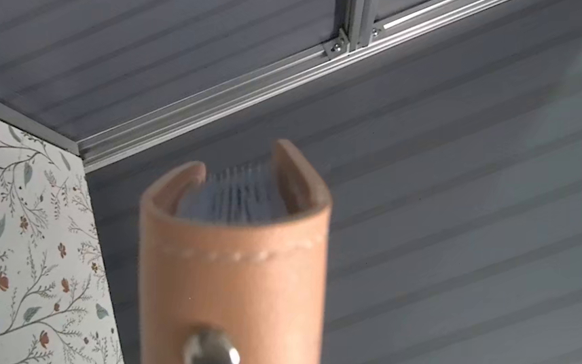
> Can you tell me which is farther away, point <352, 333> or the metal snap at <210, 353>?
point <352, 333>
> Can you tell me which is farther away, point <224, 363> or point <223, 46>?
point <223, 46>
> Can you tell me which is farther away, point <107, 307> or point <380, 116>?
point <380, 116>
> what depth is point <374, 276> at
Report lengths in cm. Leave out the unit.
65.6
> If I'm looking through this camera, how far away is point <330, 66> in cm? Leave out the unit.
69.7
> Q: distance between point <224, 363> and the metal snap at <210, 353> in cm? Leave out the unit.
0.2
